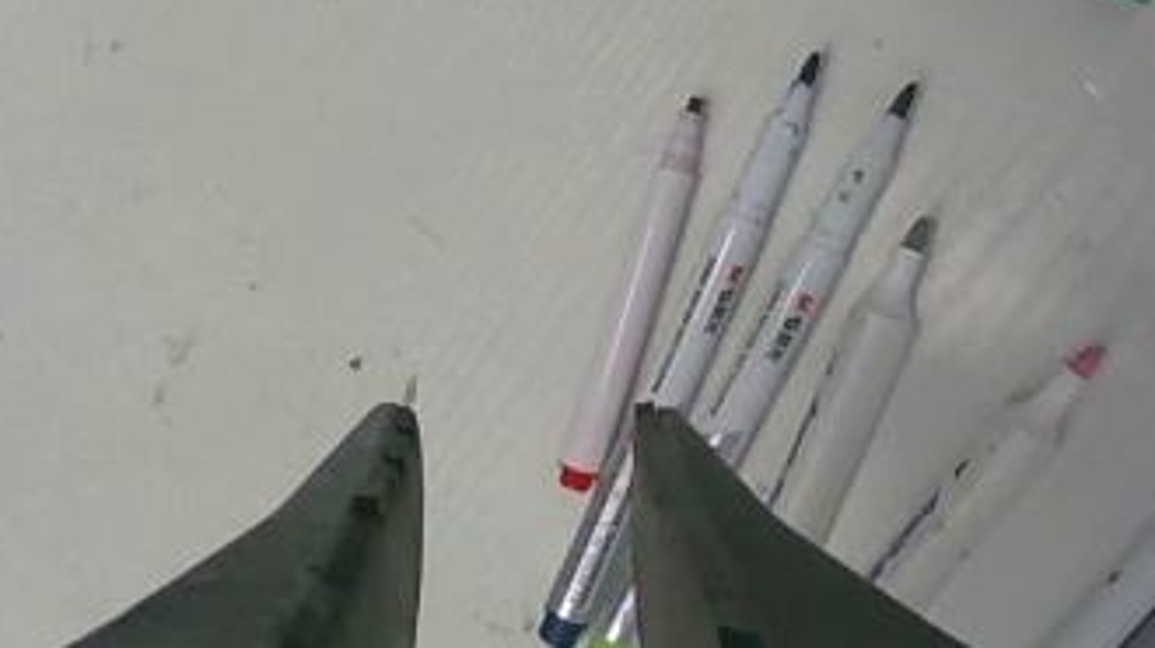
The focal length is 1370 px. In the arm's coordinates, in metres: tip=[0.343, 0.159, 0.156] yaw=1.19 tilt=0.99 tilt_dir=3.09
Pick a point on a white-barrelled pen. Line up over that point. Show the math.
White-barrelled pen: at (859, 383)
Going straight down, the gripper lands at: (820, 383)
Error right in the picture: about 0.007 m
Error up in the picture: about 0.001 m
Picture right, in the arm's axes = (cos(yaw), sin(yaw)) = (cos(1.19), sin(1.19)) = (0.372, 0.928)
Picture up, in the arm's axes = (-sin(yaw), cos(yaw)) = (-0.928, 0.372)
Move = error right * picture right + error up * picture up = 0.007 * (0.372, 0.928) + 0.001 * (-0.928, 0.372) = (0.002, 0.007) m
Target = tip + move = (0.343, 0.159) + (0.002, 0.007) = (0.345, 0.166) m
Length of the move = sqrt(0.002^2 + 0.007^2) = 0.007 m
Already lined up (within 0.02 m)? 0.007 < 0.02, so yes
